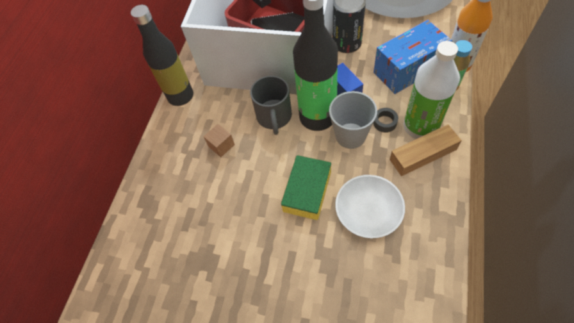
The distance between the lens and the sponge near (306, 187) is seventy-five centimetres.
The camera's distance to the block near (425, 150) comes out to seventy-seven centimetres.
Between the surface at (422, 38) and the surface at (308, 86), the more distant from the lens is the surface at (422, 38).
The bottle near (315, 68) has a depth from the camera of sixty-nine centimetres.
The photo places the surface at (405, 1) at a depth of one hundred centimetres.
